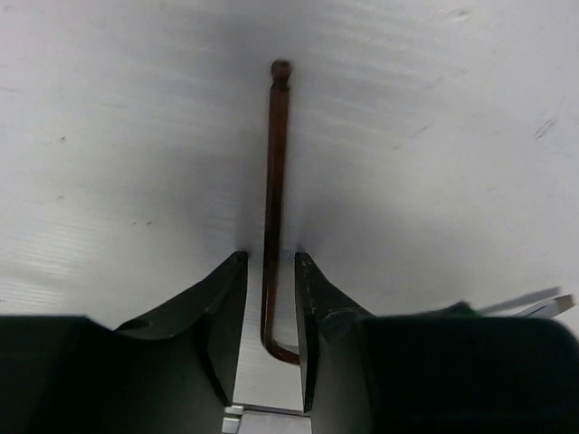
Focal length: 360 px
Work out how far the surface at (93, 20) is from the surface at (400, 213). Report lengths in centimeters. 11.8 centimeters
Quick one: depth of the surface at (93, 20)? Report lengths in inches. 3.9 inches
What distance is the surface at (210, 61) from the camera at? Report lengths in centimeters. 10.5 centimeters
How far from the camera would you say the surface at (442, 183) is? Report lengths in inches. 5.0 inches
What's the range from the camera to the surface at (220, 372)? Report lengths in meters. 0.093 meters
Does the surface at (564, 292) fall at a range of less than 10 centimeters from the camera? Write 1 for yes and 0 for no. 0
